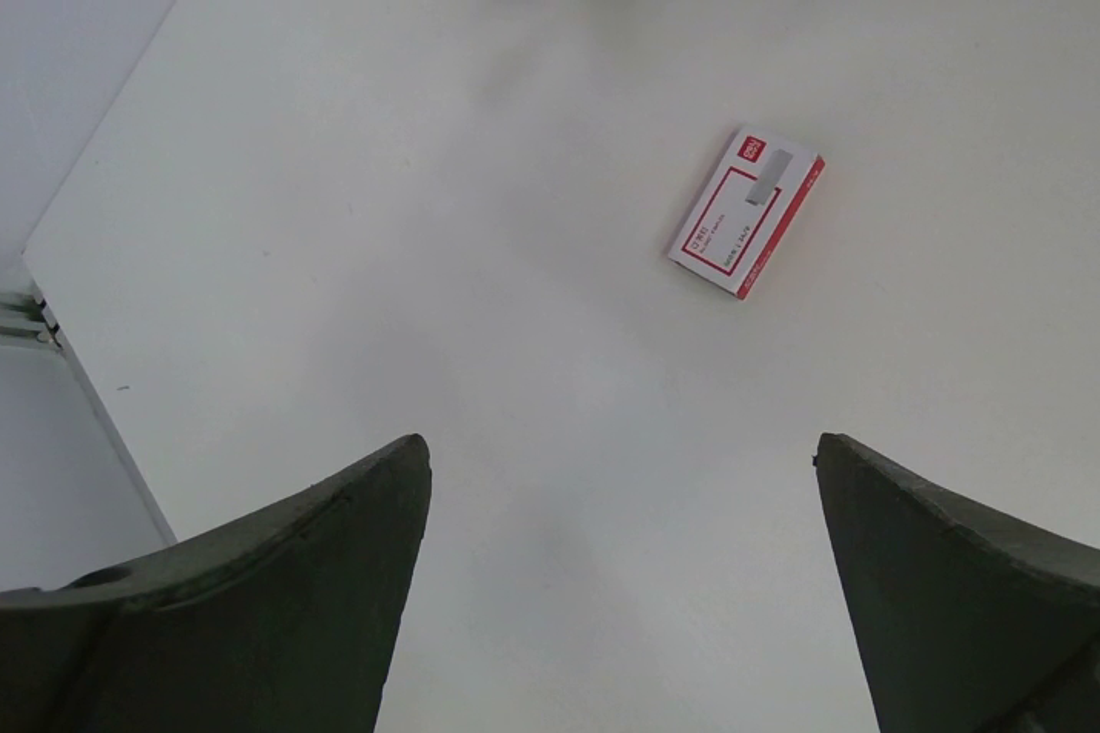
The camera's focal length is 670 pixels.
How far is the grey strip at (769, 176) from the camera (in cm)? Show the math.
Real size ≈ 2.6 cm
Endpoints: (754, 203), (784, 151)
Size in the image = √((784 − 754)² + (203 − 151)²) = 60 px
Distance = focal length × real size / size in the image = 670 × 2.6 / 60 = 29.0 cm
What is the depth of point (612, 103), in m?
0.329
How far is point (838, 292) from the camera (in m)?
0.279
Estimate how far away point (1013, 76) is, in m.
0.260
